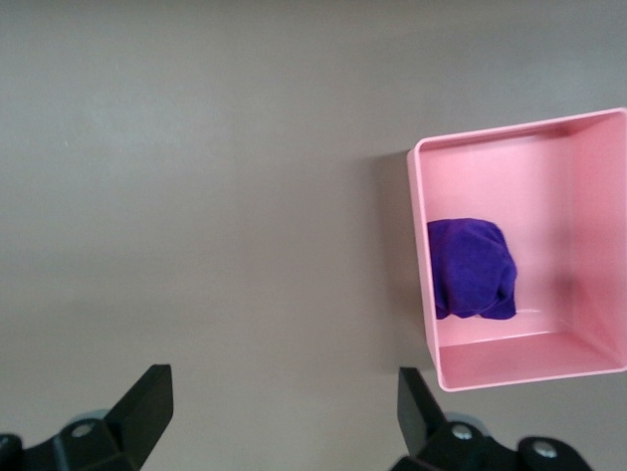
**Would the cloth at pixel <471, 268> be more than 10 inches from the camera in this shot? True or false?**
true

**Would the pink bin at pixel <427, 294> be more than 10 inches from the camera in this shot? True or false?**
true

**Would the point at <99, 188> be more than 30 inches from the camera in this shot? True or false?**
false

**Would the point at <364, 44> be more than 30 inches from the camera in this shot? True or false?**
false

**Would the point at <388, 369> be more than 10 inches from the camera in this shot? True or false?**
true

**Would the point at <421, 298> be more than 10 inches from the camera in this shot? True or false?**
true

